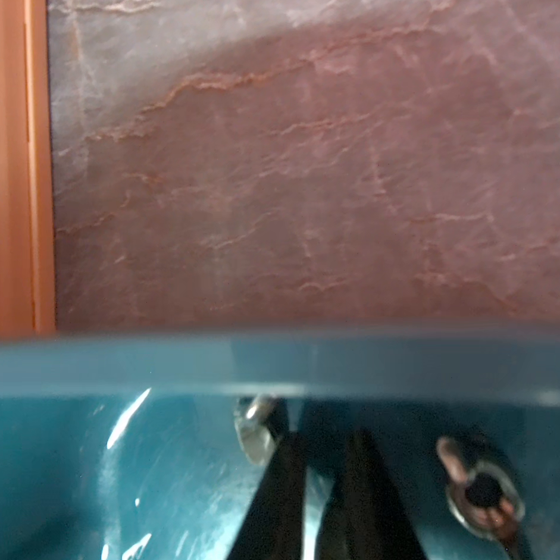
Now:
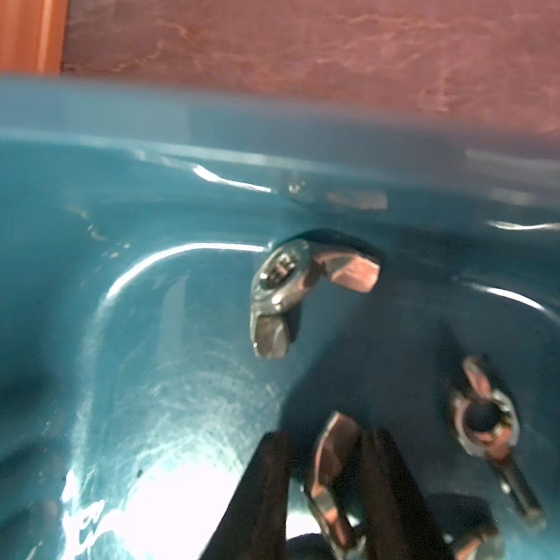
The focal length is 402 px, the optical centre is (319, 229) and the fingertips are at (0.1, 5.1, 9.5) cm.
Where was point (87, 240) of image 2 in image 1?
[83, 402]
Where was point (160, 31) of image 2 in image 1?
[127, 182]
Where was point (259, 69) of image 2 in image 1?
[212, 194]
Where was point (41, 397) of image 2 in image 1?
[73, 534]
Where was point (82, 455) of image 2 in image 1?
out of view
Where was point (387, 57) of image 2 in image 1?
[320, 157]
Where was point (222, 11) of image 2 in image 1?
[173, 152]
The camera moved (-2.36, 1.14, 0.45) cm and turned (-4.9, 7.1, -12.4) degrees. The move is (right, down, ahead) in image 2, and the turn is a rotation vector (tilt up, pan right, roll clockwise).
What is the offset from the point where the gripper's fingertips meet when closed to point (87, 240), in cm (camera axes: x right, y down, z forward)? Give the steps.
In image 1: (83, 402)
Lens distortion: small
Corrected for the turn = (83, 402) rotated by (4.9, -7.1, 12.4) degrees = (-12, 314)
Shift in x = -12 - 87 = -99 px
Pixels from centre = -12 - 319 = -331 px
Depth = (focal length * move right - pixels from centre * move ahead) / shift = (402 * (-2.36) - (-331) * 0.45) / (-99) = (-948.72 - (-148.95)) / (-99) = -799.77 / (-99) = 8.1 cm
Right of the camera = (x - centre x) * depth / focal length = (87 - 319) * 8.1 / 402 = -4.7 cm
Down from the camera = (y - centre y) * depth / focal length = (240 - 229) * 8.1 / 402 = 0.2 cm
From the fingertips = (right, down, depth) - fingertips = (-4.7, 0.2, 8.1) - (0.1, 5.1, 9.5) = (-4.8, -4.9, -1.4) cm
Between the fingers? no
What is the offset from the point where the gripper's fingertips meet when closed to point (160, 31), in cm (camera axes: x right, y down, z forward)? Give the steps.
In image 1: (127, 182)
Lens distortion: small
Corrected for the turn = (127, 182) rotated by (4.9, -7.1, 12.4) degrees = (78, 93)
Shift in x = 78 - 160 = -82 px
Pixels from centre = 78 - 319 = -241 px
Depth = (focal length * move right - pixels from centre * move ahead) / shift = (402 * (-2.36) - (-241) * 0.45) / (-82) = (-948.72 - (-108.45)) / (-82) = -840.27 / (-82) = 10.2 cm
Right of the camera ~ -4.1 cm
Down from the camera ~ -4.7 cm
From the fingertips = (right, down, depth) - fingertips = (-4.1, -4.7, 10.2) - (0.1, 5.1, 9.5) = (-4.2, -9.8, 0.7) cm
Between the fingers? no
